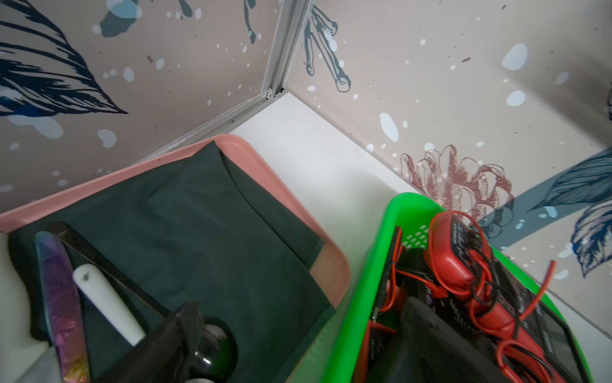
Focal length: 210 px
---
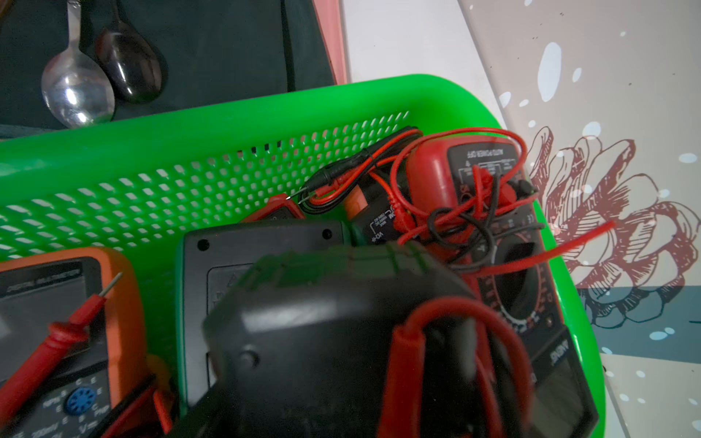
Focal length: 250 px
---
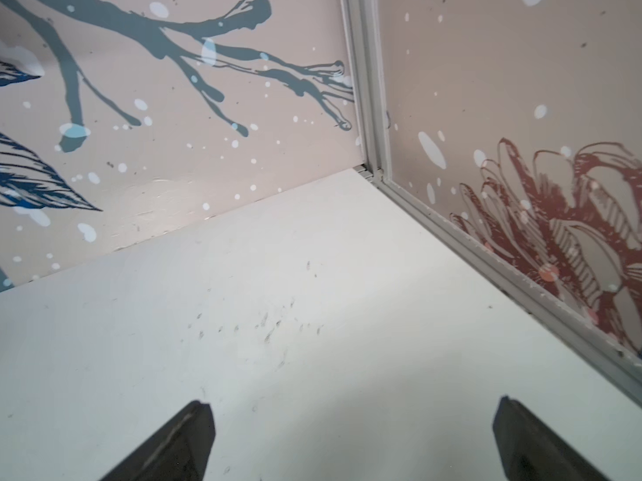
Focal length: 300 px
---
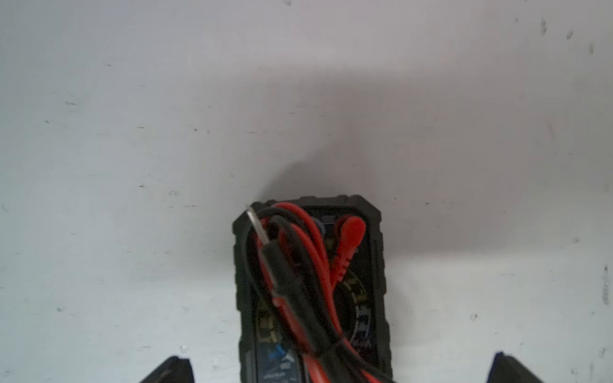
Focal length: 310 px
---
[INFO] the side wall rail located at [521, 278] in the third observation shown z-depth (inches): 11.9
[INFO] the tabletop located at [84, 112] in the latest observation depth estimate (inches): 6.4
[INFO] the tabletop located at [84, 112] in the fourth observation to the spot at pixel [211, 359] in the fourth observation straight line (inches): 5.0
